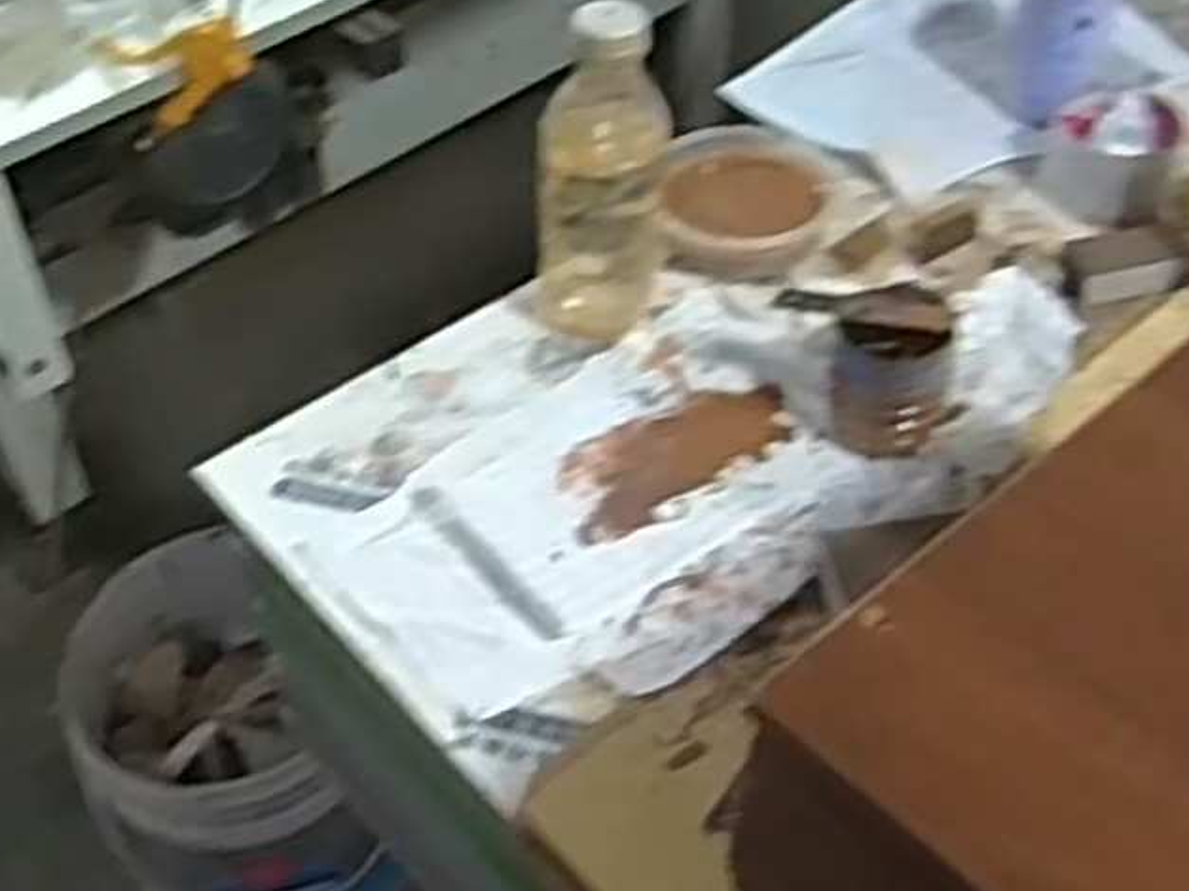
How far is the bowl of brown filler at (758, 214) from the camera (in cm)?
101.6
